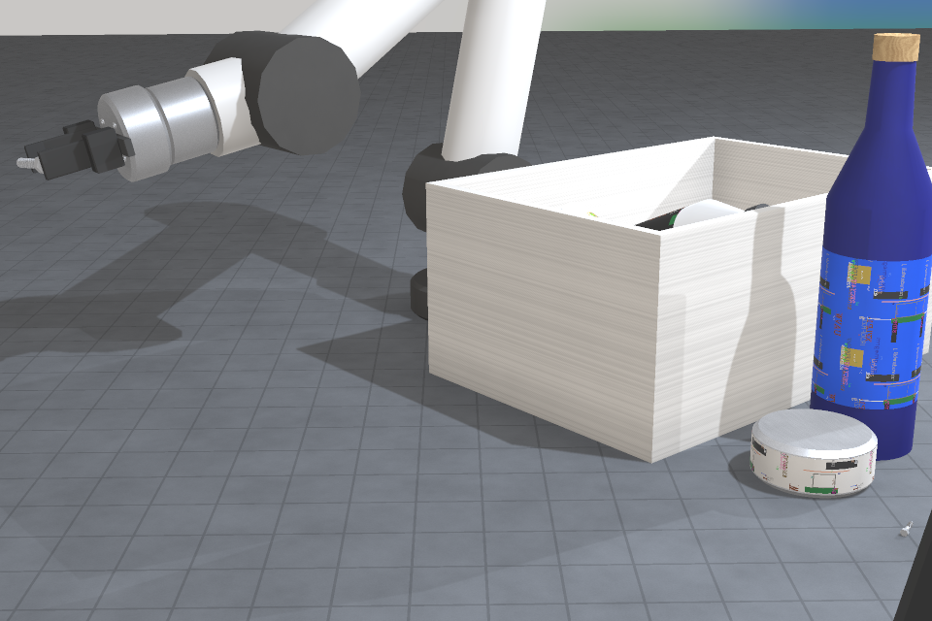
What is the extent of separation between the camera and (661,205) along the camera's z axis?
1216 mm

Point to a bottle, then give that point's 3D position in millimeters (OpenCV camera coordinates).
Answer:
(878, 263), at (286, -33, 845)

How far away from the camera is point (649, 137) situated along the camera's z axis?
2.367 metres

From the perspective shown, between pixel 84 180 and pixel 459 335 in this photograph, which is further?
pixel 84 180

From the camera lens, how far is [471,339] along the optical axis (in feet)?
3.344

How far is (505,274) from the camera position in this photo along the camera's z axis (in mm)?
970

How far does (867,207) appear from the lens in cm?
83.8

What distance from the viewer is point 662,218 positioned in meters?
1.060

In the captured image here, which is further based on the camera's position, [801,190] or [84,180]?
[84,180]

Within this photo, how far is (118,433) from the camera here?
3.104ft

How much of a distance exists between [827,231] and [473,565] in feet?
1.170

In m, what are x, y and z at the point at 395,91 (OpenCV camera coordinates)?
(-0.181, -0.563, 3.130)

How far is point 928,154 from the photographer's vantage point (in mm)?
2152

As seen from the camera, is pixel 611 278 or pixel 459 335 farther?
pixel 459 335

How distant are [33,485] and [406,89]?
7.949ft

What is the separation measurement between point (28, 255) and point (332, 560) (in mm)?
900

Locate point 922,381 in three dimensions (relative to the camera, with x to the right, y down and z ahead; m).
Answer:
(0.392, 0.061, 1.044)

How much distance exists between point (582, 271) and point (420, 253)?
23.82 inches
